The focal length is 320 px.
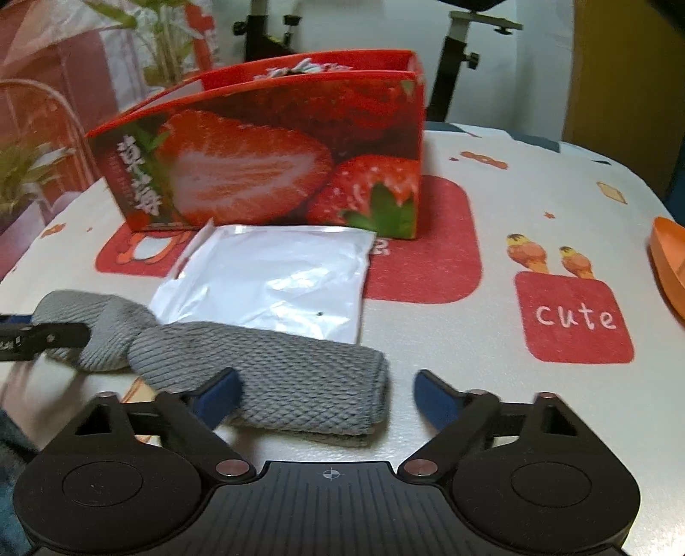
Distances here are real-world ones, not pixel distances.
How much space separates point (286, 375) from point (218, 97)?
0.185 meters

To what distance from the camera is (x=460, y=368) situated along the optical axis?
0.163 m

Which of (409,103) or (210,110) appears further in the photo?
(210,110)

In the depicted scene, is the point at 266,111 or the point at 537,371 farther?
the point at 266,111

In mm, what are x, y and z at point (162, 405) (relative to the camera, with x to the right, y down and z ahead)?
(-47, 31, 80)

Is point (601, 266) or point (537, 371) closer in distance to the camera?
point (537, 371)

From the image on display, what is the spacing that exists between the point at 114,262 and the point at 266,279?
0.191 metres

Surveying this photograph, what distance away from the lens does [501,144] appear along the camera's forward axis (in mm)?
366

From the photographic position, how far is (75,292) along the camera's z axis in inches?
8.26

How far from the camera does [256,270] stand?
220mm

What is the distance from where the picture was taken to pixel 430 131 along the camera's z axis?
0.414 m

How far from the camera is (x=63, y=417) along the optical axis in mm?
159

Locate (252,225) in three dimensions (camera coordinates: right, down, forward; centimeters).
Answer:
(-6.2, -6.1, 25.7)

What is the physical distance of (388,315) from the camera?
195 millimetres

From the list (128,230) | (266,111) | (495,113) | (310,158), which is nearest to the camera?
(266,111)

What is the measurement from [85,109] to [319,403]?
2.175 ft

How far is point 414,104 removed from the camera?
0.524 ft

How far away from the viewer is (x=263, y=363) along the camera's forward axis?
0.149m

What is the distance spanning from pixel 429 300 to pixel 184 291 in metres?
0.174

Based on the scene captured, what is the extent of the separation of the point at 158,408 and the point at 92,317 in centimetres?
15.9

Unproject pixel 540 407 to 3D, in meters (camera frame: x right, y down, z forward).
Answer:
(0.061, 0.031, 0.073)

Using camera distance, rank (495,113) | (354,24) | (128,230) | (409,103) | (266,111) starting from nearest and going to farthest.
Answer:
(409,103)
(266,111)
(128,230)
(354,24)
(495,113)

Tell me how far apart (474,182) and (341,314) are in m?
0.222
